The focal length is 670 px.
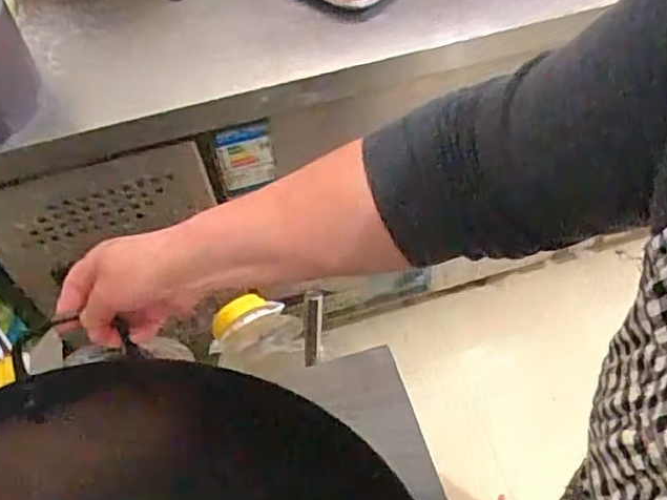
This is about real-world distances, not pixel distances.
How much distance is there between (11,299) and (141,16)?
1.724 feet

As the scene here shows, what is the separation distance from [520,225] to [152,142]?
0.599m

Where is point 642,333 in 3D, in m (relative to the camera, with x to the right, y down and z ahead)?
(0.131, 0.036, 0.278)

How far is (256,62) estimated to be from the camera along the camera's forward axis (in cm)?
86.9

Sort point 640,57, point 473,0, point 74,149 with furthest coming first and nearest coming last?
point 473,0 → point 74,149 → point 640,57

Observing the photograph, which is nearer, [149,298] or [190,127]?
[149,298]

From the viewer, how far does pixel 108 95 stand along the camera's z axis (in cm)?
85.2

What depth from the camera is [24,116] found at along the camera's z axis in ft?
2.681

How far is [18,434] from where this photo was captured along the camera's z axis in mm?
531

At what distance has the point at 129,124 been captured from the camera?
83.6 centimetres

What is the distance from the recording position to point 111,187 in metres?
0.929

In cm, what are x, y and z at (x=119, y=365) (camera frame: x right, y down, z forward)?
(-16.7, 9.1, 52.3)

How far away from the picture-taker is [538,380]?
4.352 ft

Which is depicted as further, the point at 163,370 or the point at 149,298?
the point at 163,370

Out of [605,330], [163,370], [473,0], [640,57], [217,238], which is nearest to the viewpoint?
[640,57]

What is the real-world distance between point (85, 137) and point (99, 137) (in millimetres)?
16

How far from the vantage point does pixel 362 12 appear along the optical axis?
0.919 metres

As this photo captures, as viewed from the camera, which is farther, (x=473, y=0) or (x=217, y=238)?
(x=473, y=0)

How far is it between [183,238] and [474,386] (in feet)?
3.309

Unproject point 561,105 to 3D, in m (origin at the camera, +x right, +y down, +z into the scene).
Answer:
(0.117, -0.073, 0.342)

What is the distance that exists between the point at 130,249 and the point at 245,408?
158 millimetres

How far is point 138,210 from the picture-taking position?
98.9 cm

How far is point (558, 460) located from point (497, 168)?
1090mm
